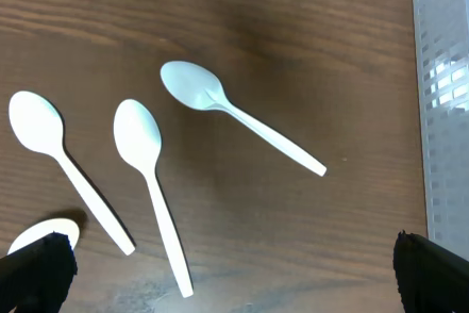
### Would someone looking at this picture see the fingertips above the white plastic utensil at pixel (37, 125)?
No.

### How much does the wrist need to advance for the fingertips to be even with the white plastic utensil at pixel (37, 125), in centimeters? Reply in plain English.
Counting only the direction the gripper points, the white plastic utensil at pixel (37, 125) is ahead of the jaw tips by 19.1 centimeters.

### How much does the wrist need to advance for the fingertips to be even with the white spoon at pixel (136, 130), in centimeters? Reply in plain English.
Counting only the direction the gripper points, the white spoon at pixel (136, 130) is ahead of the jaw tips by 19.2 centimeters.

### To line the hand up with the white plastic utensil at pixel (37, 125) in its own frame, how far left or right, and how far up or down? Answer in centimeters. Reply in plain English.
The sideways and vertical offset from the gripper's axis to the white plastic utensil at pixel (37, 125) is 16.2 centimeters to the left and 5.1 centimeters down.

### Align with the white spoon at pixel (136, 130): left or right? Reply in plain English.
From the hand's current position, the white spoon at pixel (136, 130) is to the left.

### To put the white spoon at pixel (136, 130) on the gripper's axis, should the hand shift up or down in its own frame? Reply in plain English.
In gripper coordinates, the vertical direction toward the white spoon at pixel (136, 130) is down.

